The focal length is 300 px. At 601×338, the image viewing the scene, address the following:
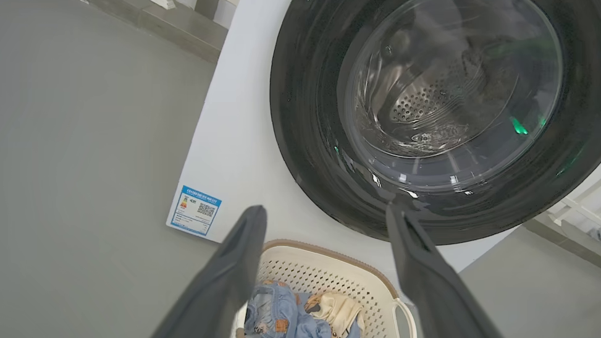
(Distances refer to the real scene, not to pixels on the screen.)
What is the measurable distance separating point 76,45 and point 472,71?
98.0cm

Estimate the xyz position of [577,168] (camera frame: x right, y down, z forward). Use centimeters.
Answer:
(39.4, 0.0, 38.7)

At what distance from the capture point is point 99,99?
75.2 cm

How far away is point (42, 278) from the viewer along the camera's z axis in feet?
1.485

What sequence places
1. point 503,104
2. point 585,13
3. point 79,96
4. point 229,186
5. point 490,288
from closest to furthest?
1. point 585,13
2. point 503,104
3. point 229,186
4. point 79,96
5. point 490,288

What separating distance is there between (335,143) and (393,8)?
7.21 inches

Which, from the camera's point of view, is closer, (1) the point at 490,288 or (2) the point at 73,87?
(2) the point at 73,87

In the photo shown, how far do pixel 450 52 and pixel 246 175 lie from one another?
0.348 meters

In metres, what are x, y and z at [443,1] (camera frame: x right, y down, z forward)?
(0.168, -0.198, 0.334)

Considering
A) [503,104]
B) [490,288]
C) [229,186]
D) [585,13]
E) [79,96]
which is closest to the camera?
[585,13]

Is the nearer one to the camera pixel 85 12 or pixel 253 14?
pixel 253 14

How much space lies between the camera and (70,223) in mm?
524

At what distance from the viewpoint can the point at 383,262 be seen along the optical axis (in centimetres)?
60.3

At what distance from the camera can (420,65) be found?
40.5 centimetres

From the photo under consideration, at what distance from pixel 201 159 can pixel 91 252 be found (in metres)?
0.229

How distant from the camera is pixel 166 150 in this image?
0.730m

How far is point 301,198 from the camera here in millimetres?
509

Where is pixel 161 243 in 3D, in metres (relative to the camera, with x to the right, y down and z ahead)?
(-0.245, 0.132, 0.570)

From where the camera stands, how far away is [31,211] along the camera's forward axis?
511 millimetres

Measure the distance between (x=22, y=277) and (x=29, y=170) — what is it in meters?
0.204

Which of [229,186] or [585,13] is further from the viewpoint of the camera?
[229,186]

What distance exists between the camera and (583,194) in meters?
1.308

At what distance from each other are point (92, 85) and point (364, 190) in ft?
2.352
